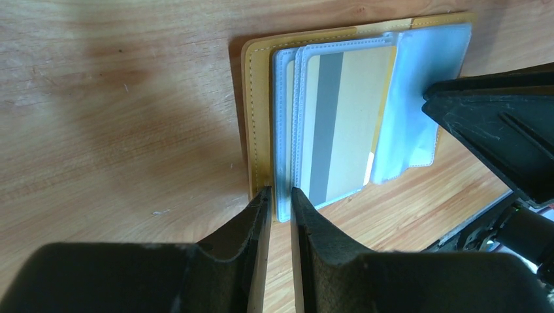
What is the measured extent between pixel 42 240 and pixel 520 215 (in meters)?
0.507

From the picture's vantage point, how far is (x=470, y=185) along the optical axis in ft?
1.029

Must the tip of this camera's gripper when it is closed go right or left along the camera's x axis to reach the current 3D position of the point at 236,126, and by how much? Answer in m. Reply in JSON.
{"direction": "left", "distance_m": 0.019}

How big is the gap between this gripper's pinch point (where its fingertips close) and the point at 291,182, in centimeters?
0.8

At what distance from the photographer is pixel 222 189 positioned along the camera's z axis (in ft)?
0.457

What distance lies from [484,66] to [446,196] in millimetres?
136

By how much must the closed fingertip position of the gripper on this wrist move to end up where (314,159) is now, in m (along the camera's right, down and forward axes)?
(0.019, -0.017, 0.000)

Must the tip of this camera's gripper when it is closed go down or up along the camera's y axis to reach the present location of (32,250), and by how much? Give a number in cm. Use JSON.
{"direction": "down", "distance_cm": 1.7}

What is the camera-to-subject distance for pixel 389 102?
164 mm

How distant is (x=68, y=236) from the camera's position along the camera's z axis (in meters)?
0.111

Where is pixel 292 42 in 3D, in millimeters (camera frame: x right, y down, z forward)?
(4, -50, 120)

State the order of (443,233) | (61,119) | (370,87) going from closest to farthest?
(61,119)
(370,87)
(443,233)

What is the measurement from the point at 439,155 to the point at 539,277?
27.7cm

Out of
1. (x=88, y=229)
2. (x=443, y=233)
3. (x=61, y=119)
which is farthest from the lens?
(x=443, y=233)

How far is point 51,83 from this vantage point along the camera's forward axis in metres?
0.087

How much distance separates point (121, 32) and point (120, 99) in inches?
0.87

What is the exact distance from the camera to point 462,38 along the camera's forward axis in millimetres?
172

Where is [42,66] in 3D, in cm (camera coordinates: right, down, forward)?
(-7.2, -2.8, 8.4)

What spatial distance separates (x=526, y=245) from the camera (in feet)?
1.226

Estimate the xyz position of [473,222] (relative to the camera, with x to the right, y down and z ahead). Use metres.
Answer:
(0.255, 0.084, 0.373)

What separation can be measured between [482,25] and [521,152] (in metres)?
0.095

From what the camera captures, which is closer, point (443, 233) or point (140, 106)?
point (140, 106)

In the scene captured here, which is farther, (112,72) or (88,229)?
(88,229)

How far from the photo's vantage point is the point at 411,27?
0.501ft

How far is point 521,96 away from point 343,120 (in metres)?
0.085

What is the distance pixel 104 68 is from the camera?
9.2 cm
